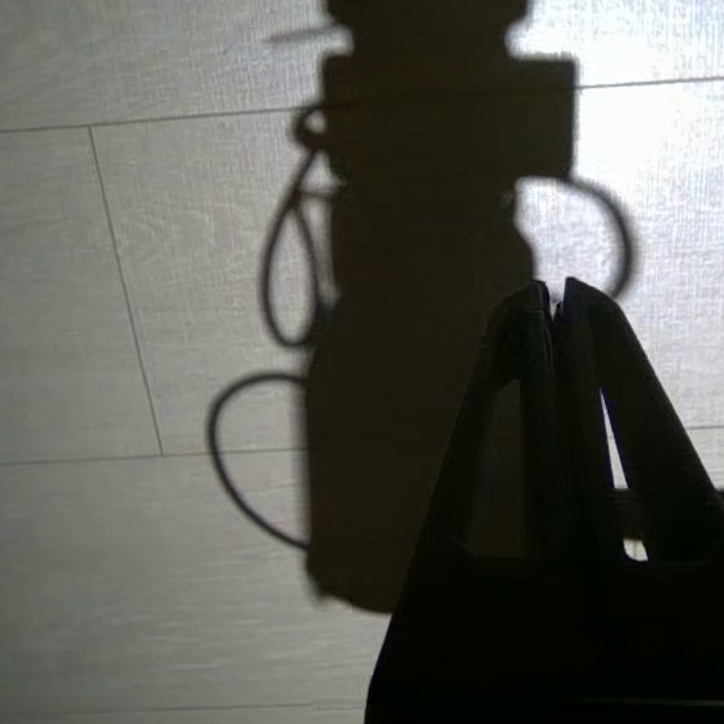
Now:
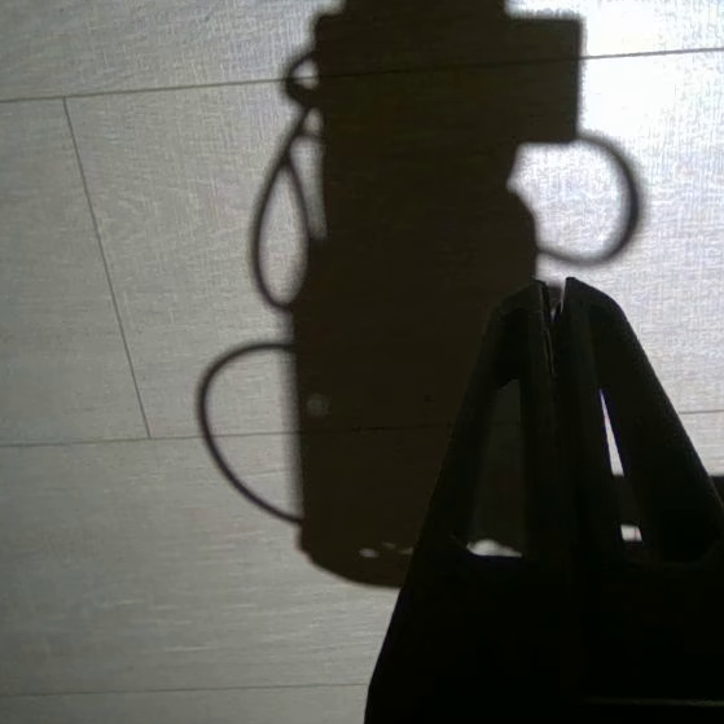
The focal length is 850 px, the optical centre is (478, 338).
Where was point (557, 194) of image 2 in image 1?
[556, 217]
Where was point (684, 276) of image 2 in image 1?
[679, 295]
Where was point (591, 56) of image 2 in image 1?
[587, 86]
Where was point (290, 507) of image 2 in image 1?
[298, 533]
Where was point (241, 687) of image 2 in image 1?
[247, 705]
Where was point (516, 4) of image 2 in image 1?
[516, 39]
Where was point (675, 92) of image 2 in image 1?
[667, 119]
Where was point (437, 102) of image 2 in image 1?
[442, 130]
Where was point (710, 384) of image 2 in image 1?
[706, 400]
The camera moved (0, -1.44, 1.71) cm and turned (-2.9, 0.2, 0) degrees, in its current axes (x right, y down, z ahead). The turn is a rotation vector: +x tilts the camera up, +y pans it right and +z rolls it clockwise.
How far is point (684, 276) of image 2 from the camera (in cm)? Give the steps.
Match in image 1: (679, 295)
Lens distortion: small
Without the rotation = (679, 295) rotated by (2.9, -0.2, 0) degrees = (677, 252)
Shift in y = 252 - 276 = -24 px
Pixels from centre = 252 - 338 = -86 px
Depth = (focal length × move down - pixels from centre × move ahead) / shift = (850 × (-1.44) - (-86) × 1.71) / (-24) = (-1224 - (-147.06)) / (-24) = -1076.94 / (-24) = 44.9 cm
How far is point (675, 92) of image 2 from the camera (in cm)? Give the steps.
Match in image 1: (667, 119)
Lens distortion: small
Without the rotation = (667, 119) rotated by (2.9, -0.2, 0) degrees = (667, 73)
Shift in y = 73 - 92 = -19 px
Pixels from centre = 73 - 338 = -265 px
Depth = (focal length × move down - pixels from centre × move ahead) / shift = (850 × (-1.44) - (-265) × 1.71) / (-19) = (-1224 - (-453.15)) / (-19) = -770.85 / (-19) = 40.6 cm
